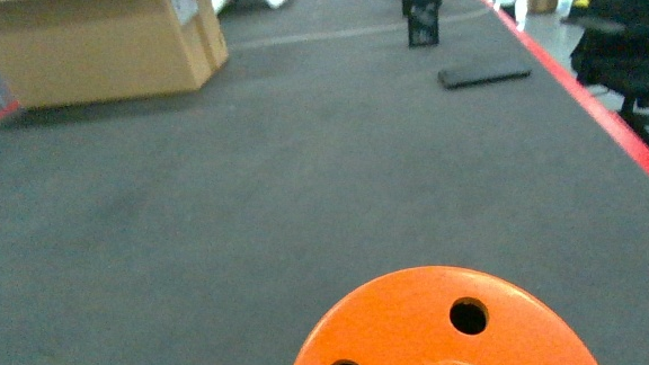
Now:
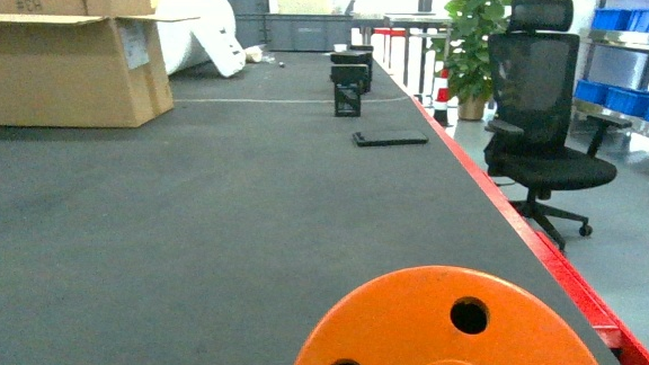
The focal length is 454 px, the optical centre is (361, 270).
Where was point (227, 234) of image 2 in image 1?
[326, 235]
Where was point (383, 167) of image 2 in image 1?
[484, 117]
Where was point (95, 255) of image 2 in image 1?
[191, 274]
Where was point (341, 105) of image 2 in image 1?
[417, 32]
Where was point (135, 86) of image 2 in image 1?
[189, 43]
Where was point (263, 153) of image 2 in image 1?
[340, 111]
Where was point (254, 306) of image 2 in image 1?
hidden
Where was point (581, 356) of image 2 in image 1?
on the gripper
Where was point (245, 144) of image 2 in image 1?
[317, 101]
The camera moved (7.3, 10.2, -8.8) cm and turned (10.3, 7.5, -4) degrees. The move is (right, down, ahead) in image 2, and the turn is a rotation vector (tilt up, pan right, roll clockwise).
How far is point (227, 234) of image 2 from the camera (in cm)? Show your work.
Match in image 1: (326, 235)
Lens distortion: small
With the camera's turn undone = (326, 235) rotated by (-10.3, -7.5, 4) degrees = (265, 312)
Shift in y = 312 − 234 = 78 px
Pixels from centre = 312 − 270 = 42 px
Depth = (focal length × move down − pixels from centre × move ahead) / shift = (454 × 10.2 − 42 × (-8.8)) / 78 = (4630.8 − (-369.6)) / 78 = 5000.4 / 78 = 64.1 cm
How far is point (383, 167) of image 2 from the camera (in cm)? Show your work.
Match in image 1: (484, 117)
Lens distortion: small
With the camera's turn undone = (484, 117) rotated by (-10.3, -7.5, 4) degrees = (425, 213)
Shift in y = 213 − 167 = 46 px
Pixels from centre = 213 − 270 = -57 px
Depth = (focal length × move down − pixels from centre × move ahead) / shift = (454 × 10.2 − (-57) × (-8.8)) / 46 = (4630.8 − 501.6) / 46 = 4129.2 / 46 = 89.8 cm
